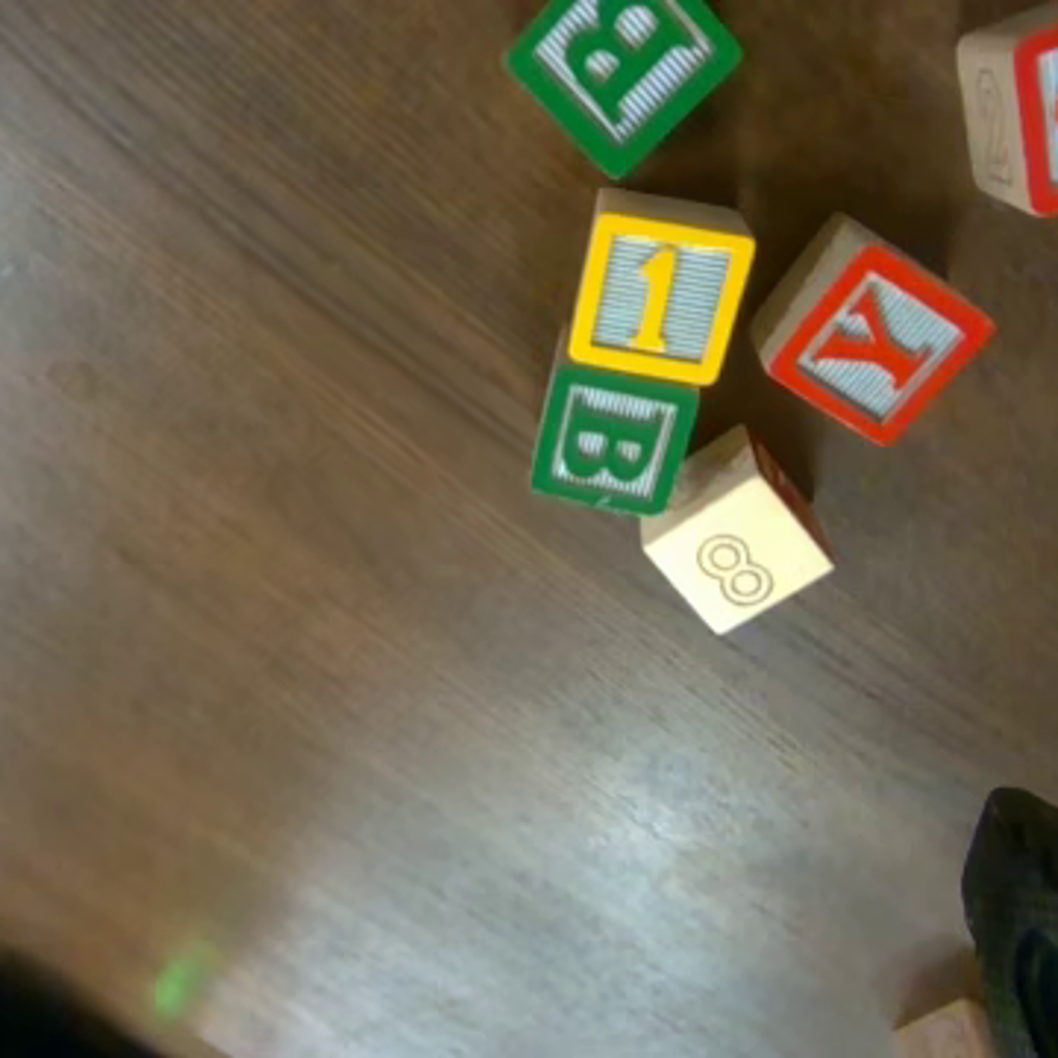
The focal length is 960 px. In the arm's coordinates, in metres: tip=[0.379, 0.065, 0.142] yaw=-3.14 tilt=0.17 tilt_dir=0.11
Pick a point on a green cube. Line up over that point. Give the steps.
Green cube: at (618, 415)
Going straight down, the gripper lands at: (530, 430)
Error right in the image ≈ 0.018 m
Error up in the image ≈ 0.005 m
Image right, in the arm's axes = (cos(yaw), sin(yaw)) = (cos(-3.14), sin(-3.14)) = (-1.000, -0.002)
Image up, in the arm's axes = (-sin(yaw), cos(yaw)) = (0.002, -1.000)
Move = error right * image right + error up * image up = 0.018 * (-1.000, -0.002) + 0.005 * (0.002, -1.000) = (-0.018, -0.005) m
Target = tip + move = (0.379, 0.065) + (-0.018, -0.005) = (0.361, 0.060) m
Length of the move = sqrt((-0.018)^2 + (-0.005)^2) = 0.019 m
Lined up before moving (within 0.02 m)? 0.019 < 0.02, so yes
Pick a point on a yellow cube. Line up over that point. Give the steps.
Yellow cube: at (668, 248)
Going straight down, the gripper lands at: (530, 430)
Error right in the image ≈ 0.024 m
Error up in the image ≈ 0.040 m
Image right, in the arm's axes = (cos(yaw), sin(yaw)) = (cos(-3.14), sin(-3.14)) = (-1.000, -0.002)
Image up, in the arm's axes = (-sin(yaw), cos(yaw)) = (0.002, -1.000)
Move = error right * image right + error up * image up = 0.024 * (-1.000, -0.002) + 0.040 * (0.002, -1.000) = (-0.024, -0.040) m
Target = tip + move = (0.379, 0.065) + (-0.024, -0.040) = (0.355, 0.025) m
Length of the move = sqrt((-0.024)^2 + (-0.040)^2) = 0.047 m
Lined up before moving (within 0.02 m)? 0.047 >= 0.02, so no
